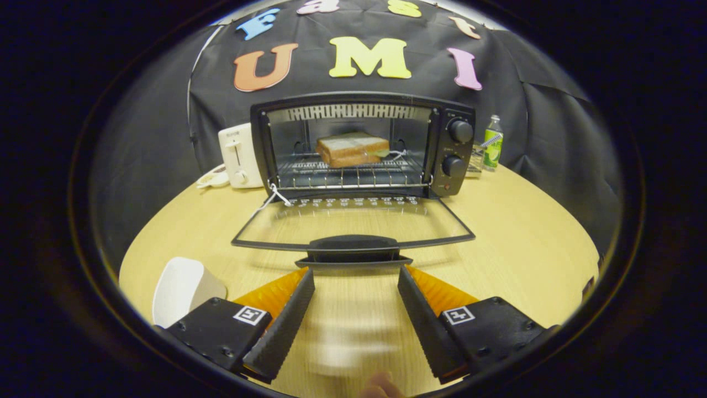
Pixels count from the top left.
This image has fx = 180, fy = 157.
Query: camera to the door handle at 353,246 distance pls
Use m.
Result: 0.154 meters from the camera.
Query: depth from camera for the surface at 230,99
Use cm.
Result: It's about 51.3 centimeters away.
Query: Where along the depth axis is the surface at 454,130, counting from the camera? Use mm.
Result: About 205 millimeters from the camera.
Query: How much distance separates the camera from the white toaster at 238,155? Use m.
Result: 0.299 meters or so.
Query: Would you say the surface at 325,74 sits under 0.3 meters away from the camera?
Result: No.
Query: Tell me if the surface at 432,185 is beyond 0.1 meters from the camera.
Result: Yes.
